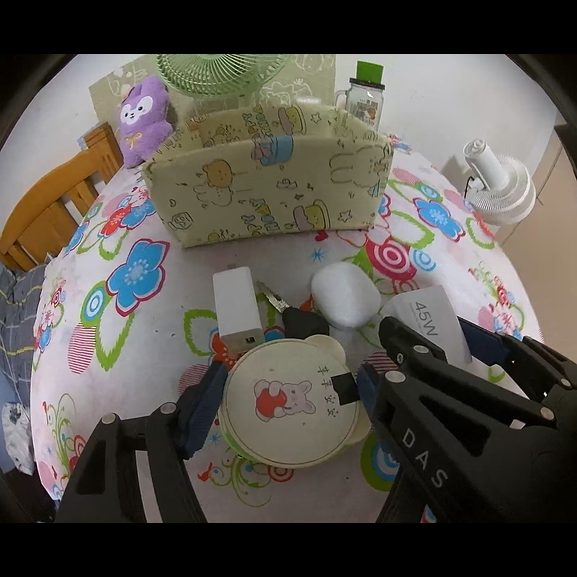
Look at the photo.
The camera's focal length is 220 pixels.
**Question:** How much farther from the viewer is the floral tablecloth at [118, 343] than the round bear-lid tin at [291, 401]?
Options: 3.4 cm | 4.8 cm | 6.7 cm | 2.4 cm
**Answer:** 4.8 cm

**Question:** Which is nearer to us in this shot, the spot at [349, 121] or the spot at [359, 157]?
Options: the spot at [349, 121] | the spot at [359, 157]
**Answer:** the spot at [359, 157]

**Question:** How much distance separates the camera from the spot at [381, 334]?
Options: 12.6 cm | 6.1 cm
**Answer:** 12.6 cm

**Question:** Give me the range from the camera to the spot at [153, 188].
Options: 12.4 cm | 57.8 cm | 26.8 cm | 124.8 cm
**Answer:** 12.4 cm

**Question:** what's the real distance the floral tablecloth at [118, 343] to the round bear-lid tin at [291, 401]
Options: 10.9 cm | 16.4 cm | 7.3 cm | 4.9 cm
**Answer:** 16.4 cm

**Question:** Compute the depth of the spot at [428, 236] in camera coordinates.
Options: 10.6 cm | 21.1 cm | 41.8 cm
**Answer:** 21.1 cm

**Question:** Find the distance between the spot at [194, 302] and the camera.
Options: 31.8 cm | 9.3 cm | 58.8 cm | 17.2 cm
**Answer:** 17.2 cm

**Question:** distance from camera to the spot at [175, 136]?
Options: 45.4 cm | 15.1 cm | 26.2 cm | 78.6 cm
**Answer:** 15.1 cm

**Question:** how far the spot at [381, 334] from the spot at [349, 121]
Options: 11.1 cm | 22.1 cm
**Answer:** 22.1 cm

